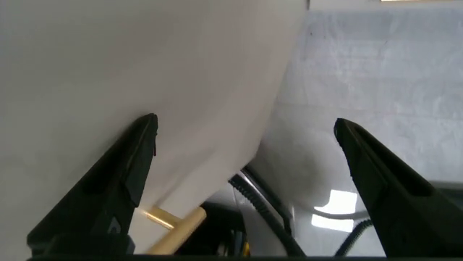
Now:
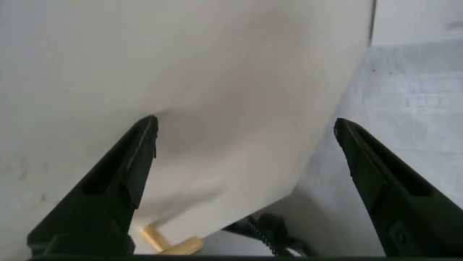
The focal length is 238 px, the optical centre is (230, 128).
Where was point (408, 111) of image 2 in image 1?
[336, 73]
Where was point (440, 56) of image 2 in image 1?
[364, 24]
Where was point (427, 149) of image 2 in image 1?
[347, 107]
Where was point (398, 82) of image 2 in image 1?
[330, 46]
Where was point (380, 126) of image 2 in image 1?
[313, 87]
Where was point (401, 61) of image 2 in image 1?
[334, 26]
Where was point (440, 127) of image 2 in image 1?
[358, 89]
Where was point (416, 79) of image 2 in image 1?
[344, 44]
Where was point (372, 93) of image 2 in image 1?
[308, 55]
